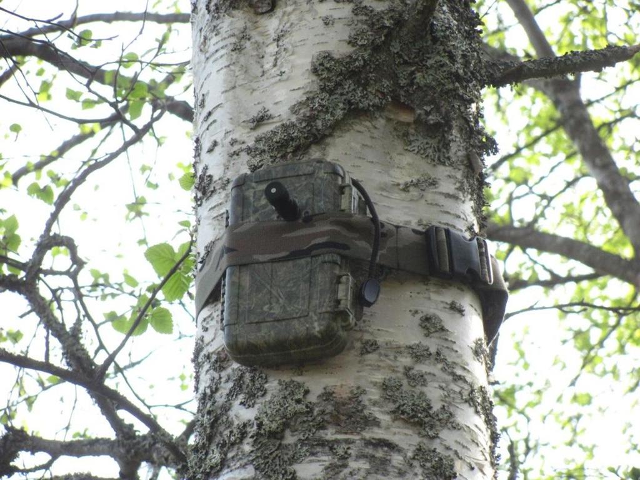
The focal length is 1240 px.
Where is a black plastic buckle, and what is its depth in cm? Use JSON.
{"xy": [457, 256], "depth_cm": 135.1}
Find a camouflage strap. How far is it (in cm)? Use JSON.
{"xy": [360, 246], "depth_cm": 130.8}
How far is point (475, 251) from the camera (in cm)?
138.0
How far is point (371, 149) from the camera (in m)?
1.42
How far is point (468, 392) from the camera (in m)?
1.30
